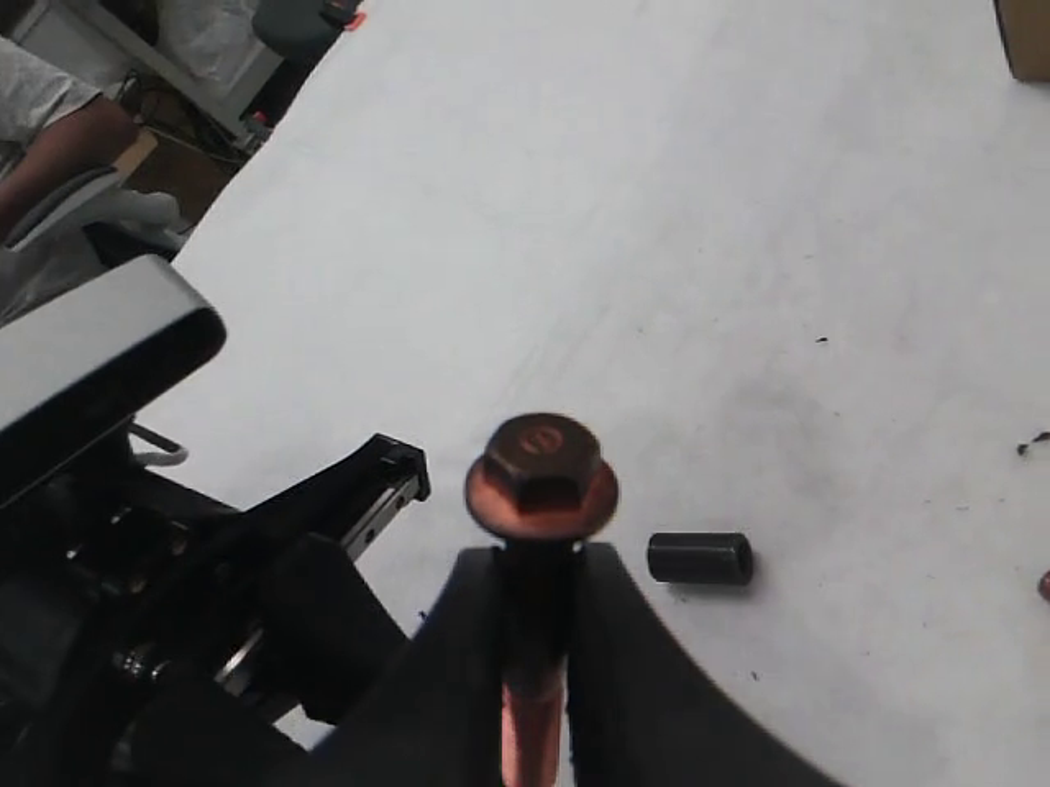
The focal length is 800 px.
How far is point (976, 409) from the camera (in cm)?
27.0
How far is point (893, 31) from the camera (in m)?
0.359
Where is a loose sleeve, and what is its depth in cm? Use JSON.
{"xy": [701, 558], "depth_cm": 28.0}
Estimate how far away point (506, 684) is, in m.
0.116
